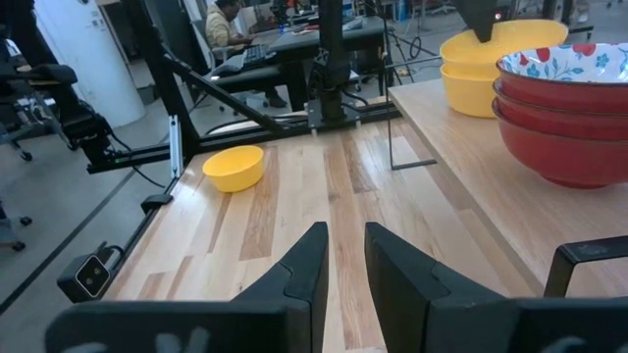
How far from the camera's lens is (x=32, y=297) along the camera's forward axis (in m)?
1.701

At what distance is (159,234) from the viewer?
0.528 metres

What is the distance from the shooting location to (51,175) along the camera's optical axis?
309.8 cm

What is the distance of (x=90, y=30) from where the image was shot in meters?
3.274

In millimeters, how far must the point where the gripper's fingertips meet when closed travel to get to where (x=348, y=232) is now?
350

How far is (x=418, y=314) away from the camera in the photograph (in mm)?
64

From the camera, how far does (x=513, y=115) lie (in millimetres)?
211

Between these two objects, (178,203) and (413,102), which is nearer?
(413,102)

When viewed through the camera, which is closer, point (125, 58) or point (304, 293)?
point (304, 293)

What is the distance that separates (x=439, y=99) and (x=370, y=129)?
31.7cm

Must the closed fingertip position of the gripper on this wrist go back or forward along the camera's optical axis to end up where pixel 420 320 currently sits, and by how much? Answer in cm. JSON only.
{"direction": "back", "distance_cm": 4.6}

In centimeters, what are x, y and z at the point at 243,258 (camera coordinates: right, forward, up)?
(-10.0, 44.5, -11.1)

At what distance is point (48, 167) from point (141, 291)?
12.637 ft

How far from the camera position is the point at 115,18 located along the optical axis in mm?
3670

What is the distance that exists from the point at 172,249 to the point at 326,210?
0.807ft

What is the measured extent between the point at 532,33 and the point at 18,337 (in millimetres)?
2194

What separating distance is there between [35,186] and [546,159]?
12.705ft

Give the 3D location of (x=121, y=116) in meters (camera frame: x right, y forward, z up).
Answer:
(-2.222, 3.616, 0.720)

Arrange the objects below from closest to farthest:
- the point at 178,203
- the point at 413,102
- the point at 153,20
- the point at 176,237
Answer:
1. the point at 413,102
2. the point at 176,237
3. the point at 178,203
4. the point at 153,20

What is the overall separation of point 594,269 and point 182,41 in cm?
388.3

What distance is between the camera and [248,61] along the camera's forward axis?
50.38 inches

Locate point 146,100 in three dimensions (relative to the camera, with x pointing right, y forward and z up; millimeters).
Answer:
(-2085, 3911, 971)

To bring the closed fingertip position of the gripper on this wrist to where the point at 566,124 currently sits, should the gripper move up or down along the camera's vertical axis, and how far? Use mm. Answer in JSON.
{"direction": "up", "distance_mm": 50}

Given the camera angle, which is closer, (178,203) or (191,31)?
(178,203)

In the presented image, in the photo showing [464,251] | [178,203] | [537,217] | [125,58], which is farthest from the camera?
[125,58]

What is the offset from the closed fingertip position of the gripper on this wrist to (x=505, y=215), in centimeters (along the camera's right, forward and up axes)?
(12.1, 10.9, -0.7)

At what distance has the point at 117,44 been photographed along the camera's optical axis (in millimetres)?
3440
